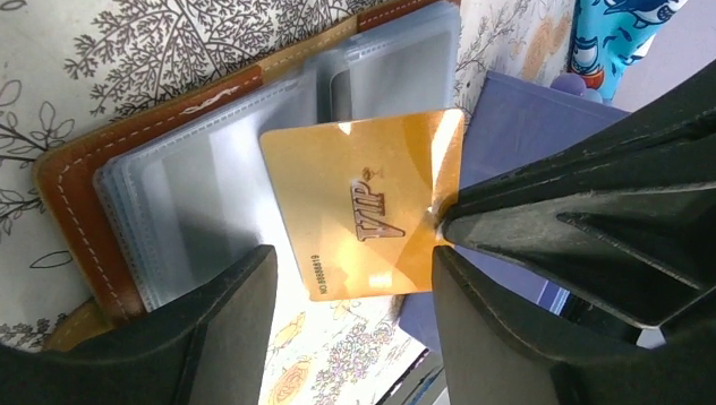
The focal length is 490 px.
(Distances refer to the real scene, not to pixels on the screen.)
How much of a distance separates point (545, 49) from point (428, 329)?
0.667 feet

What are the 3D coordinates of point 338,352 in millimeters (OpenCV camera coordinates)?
(-10, 79, 258)

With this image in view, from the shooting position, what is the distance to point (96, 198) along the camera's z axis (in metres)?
0.103

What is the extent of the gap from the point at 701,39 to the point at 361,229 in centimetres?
67.1

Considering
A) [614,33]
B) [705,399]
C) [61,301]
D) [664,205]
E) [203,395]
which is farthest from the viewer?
[614,33]

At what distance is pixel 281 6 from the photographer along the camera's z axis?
0.127 meters

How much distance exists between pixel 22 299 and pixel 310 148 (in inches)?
2.91

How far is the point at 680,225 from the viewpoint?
14.5cm

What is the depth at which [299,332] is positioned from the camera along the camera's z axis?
0.214m

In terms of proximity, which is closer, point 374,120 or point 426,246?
point 374,120

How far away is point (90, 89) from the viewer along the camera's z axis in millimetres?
97

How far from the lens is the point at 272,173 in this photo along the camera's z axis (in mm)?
136

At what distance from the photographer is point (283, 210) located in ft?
0.479

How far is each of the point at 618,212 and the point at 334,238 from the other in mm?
86

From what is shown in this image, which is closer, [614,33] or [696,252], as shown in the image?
[696,252]

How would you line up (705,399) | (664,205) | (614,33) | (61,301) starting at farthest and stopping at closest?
(614,33), (664,205), (61,301), (705,399)

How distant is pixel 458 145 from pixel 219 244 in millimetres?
71

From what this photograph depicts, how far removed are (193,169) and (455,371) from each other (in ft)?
0.255

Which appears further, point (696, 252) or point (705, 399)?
point (696, 252)

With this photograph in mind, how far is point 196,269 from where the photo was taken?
12.9 cm

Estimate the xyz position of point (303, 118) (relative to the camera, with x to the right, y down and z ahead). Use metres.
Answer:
(-0.015, -0.024, 0.137)

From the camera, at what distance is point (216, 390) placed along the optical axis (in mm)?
88

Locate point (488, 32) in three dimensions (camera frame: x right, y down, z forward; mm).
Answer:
(65, -85, 240)
